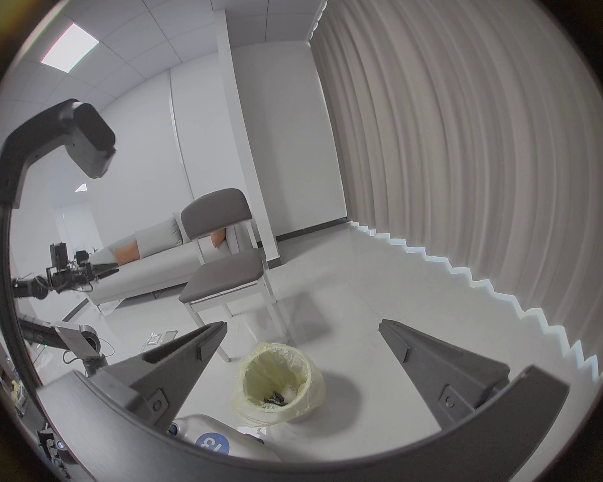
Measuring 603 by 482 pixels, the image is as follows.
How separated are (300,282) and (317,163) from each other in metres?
1.63

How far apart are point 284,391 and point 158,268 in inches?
63.81

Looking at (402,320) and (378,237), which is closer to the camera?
(402,320)

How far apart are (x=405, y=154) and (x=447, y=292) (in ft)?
3.29

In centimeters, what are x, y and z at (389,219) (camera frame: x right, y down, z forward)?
(85.2, -20.6, 148.8)

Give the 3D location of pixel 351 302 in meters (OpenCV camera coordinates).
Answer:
(0.303, 0.374, 0.957)

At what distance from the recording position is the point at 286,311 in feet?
3.32

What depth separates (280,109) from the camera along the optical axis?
71.68 inches

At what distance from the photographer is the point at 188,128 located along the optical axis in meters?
1.63

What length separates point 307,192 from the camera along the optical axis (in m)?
2.21

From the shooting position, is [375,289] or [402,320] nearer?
[402,320]

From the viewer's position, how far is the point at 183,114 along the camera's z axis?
5.104 ft

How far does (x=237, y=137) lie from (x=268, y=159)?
31.02 inches

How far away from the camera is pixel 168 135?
1594 millimetres

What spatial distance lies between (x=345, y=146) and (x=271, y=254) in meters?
1.58

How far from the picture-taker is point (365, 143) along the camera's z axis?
1503mm

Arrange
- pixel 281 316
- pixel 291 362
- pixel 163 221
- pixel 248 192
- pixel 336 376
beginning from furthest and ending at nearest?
pixel 163 221 → pixel 248 192 → pixel 281 316 → pixel 336 376 → pixel 291 362

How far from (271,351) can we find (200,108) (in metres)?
2.66

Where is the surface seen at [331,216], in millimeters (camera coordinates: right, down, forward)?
(434, -362, 2388)

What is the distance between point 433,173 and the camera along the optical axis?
0.88 m

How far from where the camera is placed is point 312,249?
1.85 m

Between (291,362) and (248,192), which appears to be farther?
(248,192)

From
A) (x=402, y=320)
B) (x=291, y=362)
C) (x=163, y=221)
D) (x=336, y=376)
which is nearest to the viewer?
(x=291, y=362)
